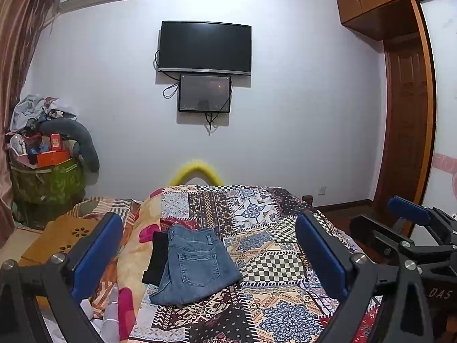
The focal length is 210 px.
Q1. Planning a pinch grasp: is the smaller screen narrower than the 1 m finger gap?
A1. Yes

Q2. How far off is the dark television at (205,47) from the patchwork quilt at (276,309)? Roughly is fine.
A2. About 1.61 m

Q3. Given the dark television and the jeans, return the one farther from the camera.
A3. The dark television

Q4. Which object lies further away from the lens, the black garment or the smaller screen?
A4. The smaller screen

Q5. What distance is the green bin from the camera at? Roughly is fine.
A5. About 1.14 m

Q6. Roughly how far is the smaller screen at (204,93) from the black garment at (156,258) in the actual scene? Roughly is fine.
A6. About 1.22 m

